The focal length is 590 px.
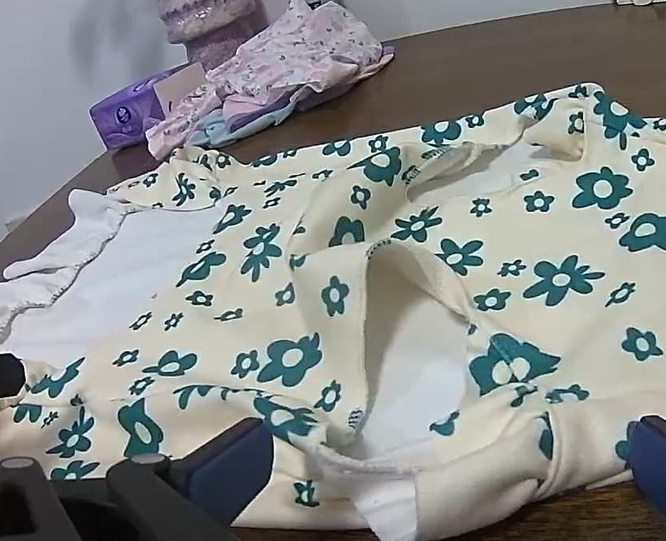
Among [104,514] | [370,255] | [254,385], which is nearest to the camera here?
[104,514]

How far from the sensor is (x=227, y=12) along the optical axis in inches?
29.99

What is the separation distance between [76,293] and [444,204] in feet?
0.897

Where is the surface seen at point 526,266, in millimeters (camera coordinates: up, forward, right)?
(2, 250, 83)

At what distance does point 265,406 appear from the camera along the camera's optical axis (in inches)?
7.56

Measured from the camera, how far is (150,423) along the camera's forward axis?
238 millimetres

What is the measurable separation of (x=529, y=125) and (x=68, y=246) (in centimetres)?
38.8

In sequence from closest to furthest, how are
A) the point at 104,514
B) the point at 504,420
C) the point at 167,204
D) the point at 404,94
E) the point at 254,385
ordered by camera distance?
the point at 104,514, the point at 504,420, the point at 254,385, the point at 167,204, the point at 404,94

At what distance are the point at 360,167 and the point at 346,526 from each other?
0.619 ft

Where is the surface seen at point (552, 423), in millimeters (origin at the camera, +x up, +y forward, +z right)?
(-42, 152, 59)

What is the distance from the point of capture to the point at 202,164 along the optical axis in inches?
19.03

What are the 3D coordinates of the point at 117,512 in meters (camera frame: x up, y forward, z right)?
(-0.035, 0.081, -0.034)

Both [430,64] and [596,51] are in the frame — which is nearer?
[596,51]

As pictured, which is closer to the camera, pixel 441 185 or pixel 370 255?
pixel 370 255

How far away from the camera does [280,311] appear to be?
29.3 cm

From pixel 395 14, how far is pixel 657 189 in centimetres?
60.9

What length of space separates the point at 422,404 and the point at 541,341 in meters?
0.050

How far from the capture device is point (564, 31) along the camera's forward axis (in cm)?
57.1

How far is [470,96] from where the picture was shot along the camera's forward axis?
474 mm

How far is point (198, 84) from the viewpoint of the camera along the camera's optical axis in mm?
744

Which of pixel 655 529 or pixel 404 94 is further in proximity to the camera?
pixel 404 94

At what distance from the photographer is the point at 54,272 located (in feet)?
1.507

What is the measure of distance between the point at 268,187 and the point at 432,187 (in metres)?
0.140
